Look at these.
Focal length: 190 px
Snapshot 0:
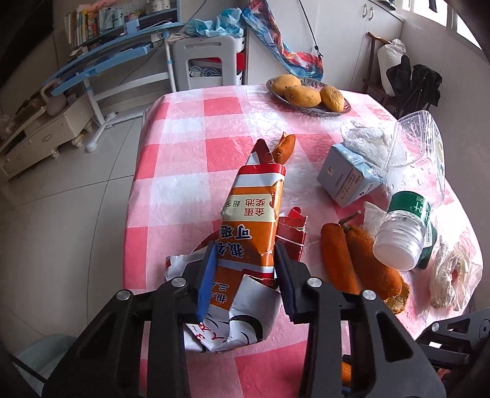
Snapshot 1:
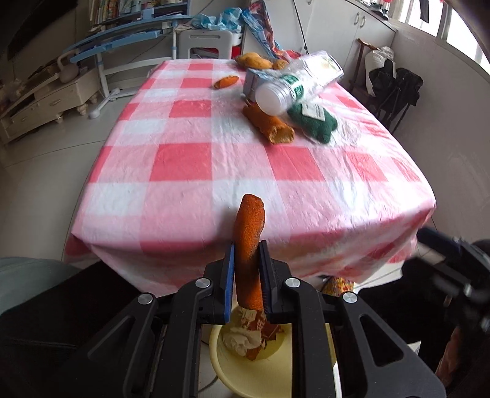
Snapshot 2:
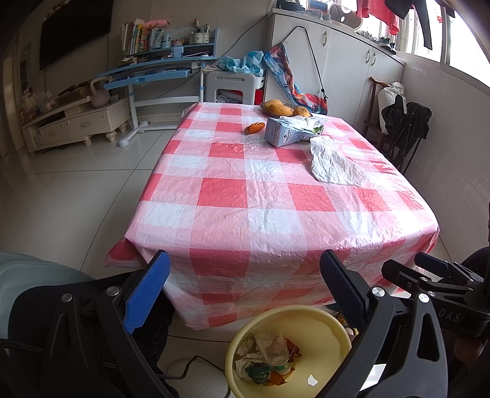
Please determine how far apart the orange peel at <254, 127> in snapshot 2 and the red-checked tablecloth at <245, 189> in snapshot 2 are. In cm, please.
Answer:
19.1 cm.
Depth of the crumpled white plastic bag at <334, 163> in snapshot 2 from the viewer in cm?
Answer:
28.7 cm.
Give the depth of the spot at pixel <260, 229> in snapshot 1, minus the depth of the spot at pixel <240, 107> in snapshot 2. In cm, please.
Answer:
-37.2 cm.
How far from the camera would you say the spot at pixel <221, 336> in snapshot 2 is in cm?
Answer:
42.2 cm.
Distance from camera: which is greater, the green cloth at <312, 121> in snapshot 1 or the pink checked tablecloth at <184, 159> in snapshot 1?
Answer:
The green cloth.
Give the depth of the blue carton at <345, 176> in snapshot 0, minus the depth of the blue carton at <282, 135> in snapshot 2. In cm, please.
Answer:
-16.6 cm.
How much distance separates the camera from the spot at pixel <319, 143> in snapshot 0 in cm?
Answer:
21.9 cm.
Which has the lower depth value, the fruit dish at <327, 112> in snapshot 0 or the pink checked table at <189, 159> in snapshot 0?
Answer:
The pink checked table.
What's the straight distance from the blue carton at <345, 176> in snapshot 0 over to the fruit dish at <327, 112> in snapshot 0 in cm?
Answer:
15.8 cm.
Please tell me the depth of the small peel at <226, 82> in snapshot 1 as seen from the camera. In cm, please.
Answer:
27.9 cm.
